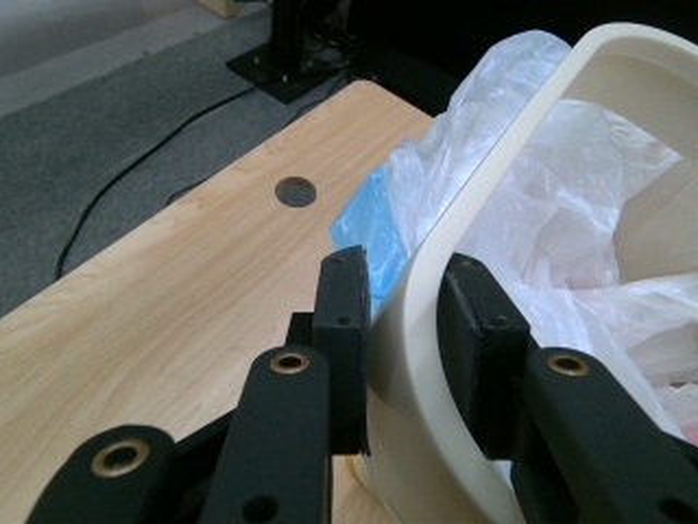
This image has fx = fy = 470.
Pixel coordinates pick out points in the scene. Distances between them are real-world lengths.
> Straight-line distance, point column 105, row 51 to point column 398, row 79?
Straight line: 103 cm.
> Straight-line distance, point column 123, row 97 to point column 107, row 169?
Straight line: 32 cm.
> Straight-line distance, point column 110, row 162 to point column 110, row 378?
Straight line: 116 cm.
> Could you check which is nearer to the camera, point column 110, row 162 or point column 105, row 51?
Point column 110, row 162 is in front.
